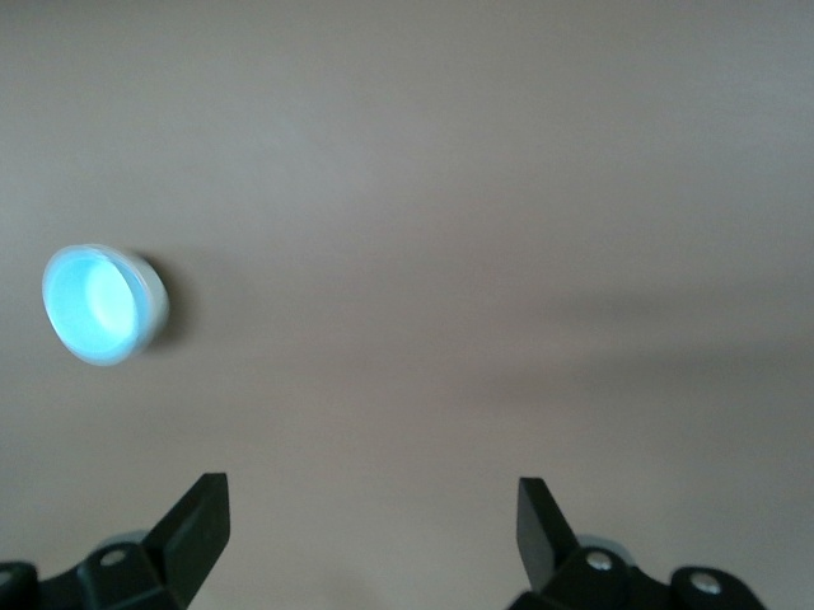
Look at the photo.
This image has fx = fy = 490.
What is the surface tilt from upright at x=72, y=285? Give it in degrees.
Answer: 22°
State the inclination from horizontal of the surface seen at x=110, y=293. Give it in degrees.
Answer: 2°
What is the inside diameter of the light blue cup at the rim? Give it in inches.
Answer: 4 inches
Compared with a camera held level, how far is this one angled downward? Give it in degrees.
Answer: 76°
